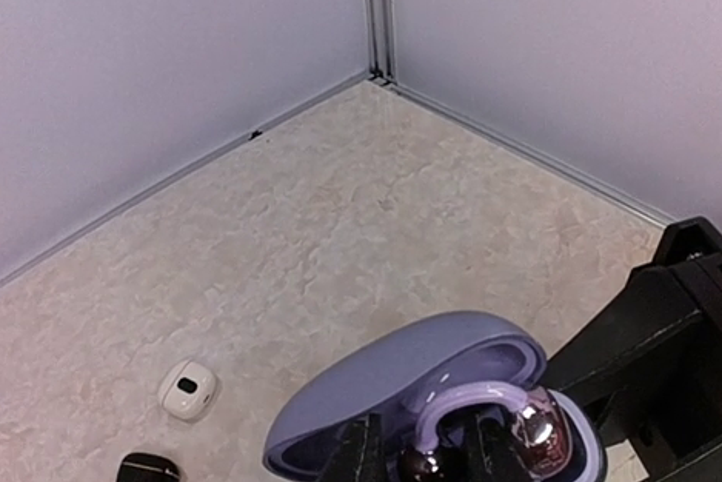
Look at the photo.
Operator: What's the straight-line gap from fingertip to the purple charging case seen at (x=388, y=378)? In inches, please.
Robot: Around 0.6 in
